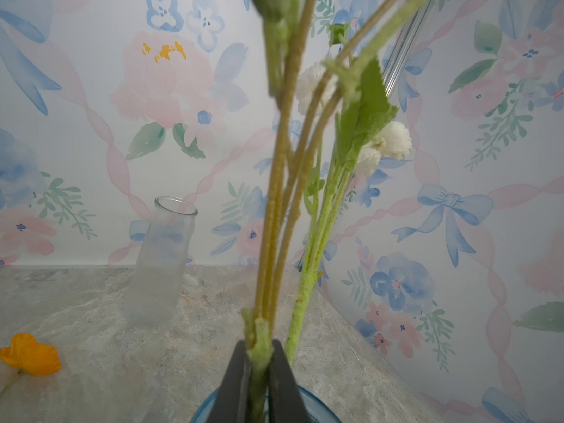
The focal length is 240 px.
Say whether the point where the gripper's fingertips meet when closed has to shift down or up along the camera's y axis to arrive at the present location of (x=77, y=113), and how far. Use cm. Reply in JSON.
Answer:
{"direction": "up", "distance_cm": 20.6}

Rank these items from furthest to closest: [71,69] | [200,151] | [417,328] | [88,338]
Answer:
[417,328] → [200,151] → [71,69] → [88,338]

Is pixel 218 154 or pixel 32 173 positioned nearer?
pixel 32 173

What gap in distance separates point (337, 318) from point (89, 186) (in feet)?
2.10

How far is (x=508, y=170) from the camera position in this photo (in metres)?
0.53

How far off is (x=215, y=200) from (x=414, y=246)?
519mm

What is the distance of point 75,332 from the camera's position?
0.32 metres

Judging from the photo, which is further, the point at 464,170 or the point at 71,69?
the point at 464,170

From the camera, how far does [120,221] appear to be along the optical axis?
1.521 ft

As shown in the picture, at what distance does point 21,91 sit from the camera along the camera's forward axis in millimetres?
317

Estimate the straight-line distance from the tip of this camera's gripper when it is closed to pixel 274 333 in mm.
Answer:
445

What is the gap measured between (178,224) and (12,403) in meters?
0.26

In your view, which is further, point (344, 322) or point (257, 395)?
point (344, 322)

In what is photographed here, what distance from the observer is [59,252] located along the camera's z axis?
16.37 inches

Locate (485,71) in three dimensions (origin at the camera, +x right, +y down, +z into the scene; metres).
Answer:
(0.445, -0.289, 0.582)

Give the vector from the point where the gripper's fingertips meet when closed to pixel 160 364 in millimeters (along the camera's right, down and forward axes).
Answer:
(-173, 163, 241)

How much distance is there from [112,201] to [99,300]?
0.18 meters

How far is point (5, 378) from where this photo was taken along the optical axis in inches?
9.36

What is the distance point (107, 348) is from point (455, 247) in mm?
706

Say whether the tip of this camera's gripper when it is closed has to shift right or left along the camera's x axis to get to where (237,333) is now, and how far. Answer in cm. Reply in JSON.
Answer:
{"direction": "left", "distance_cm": 7.9}

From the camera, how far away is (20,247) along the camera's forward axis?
37.6 cm

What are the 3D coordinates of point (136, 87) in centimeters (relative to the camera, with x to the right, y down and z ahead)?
(-26.1, -20.7, 40.0)

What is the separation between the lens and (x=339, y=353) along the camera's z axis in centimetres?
53.1

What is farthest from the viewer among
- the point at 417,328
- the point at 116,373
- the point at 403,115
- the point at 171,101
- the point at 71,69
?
the point at 403,115

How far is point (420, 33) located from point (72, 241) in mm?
973

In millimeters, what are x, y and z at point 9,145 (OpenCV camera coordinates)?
(-425, -98, 326)

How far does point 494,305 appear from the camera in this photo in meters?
0.52
